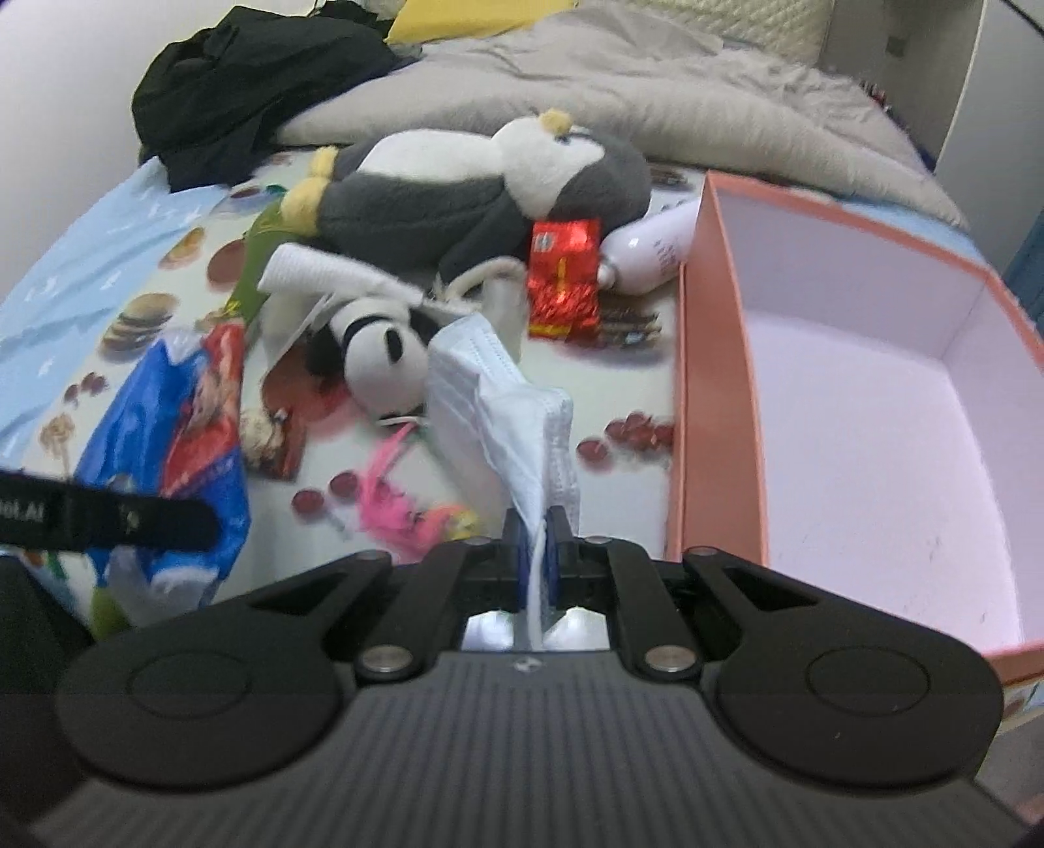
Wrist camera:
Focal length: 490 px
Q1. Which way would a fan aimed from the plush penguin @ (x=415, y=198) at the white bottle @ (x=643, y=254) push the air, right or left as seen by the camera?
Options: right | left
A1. right

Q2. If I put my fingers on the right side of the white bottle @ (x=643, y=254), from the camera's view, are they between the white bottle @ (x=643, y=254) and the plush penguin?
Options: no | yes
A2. no

